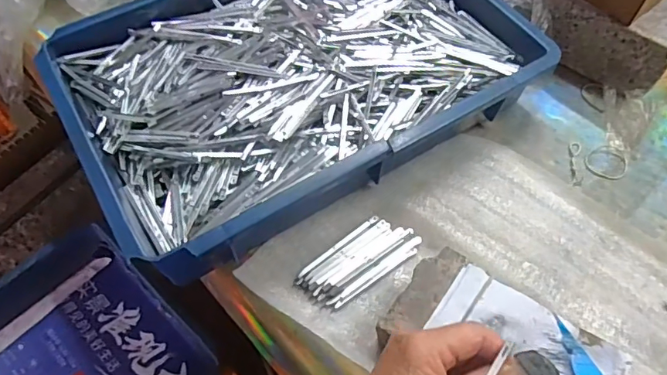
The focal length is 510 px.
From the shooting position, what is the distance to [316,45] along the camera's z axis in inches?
19.88

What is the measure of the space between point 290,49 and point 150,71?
0.446 ft

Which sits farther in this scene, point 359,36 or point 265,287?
point 359,36

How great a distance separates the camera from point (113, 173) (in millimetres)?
442

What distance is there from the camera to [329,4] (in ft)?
1.77

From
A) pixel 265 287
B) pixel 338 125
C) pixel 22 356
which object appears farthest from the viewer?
pixel 22 356

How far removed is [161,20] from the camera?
51.5 centimetres

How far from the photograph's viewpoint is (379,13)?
53.8cm

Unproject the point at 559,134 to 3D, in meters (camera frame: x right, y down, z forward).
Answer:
(0.236, -0.055, 0.519)

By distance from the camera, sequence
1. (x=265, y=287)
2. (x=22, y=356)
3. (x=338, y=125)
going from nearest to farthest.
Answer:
1. (x=265, y=287)
2. (x=338, y=125)
3. (x=22, y=356)

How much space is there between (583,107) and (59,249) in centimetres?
67.0

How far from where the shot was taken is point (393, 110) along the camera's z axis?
48.4 centimetres

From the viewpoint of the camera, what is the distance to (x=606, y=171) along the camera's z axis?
1.623 feet

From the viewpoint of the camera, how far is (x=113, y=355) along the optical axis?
2.151 feet

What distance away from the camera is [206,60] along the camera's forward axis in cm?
48.7

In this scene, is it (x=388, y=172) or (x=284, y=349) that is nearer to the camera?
(x=284, y=349)

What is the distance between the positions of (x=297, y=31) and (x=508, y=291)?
12.52 inches

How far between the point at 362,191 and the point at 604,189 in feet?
0.77

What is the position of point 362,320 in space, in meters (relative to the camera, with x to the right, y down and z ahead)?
(0.025, 0.109, 0.418)

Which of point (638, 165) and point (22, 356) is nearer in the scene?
point (638, 165)

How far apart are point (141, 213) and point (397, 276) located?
22.3cm

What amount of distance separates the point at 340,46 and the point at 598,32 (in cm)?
26.7

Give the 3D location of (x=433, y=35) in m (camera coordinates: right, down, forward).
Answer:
(0.105, -0.160, 0.525)
